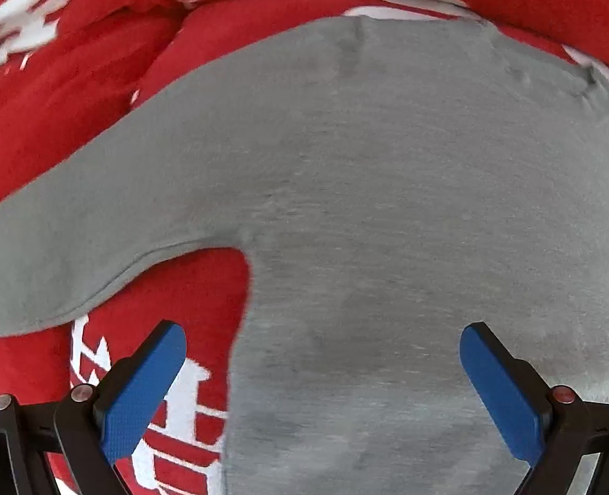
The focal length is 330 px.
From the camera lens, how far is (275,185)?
177mm

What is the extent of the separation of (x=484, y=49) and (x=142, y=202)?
271 mm

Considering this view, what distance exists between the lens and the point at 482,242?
16.6 centimetres

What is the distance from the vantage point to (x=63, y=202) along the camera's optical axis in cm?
19.6

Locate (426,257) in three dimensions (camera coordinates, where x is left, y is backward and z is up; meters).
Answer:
(-0.065, -0.168, -0.006)

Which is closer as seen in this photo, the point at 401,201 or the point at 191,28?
the point at 401,201

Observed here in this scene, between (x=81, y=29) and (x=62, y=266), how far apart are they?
234 millimetres

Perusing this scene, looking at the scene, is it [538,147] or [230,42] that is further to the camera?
[230,42]

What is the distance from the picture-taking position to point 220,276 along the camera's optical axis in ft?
0.611

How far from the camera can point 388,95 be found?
0.184 meters

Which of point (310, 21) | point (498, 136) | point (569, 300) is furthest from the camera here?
point (310, 21)

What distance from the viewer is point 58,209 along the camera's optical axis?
197 millimetres

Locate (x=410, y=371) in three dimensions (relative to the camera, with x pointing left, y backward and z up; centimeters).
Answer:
(-5.4, -15.5, -6.5)

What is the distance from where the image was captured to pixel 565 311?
153mm

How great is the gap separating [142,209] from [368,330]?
0.150 m

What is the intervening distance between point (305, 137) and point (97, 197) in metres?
0.148

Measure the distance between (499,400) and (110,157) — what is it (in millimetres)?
251

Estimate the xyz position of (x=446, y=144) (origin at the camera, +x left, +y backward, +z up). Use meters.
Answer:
(-0.085, -0.176, 0.061)

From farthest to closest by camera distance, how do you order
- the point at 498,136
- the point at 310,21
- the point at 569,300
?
the point at 310,21, the point at 498,136, the point at 569,300

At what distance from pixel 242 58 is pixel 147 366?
0.641 feet

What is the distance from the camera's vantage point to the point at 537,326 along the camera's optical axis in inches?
6.07

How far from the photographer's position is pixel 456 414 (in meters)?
0.149
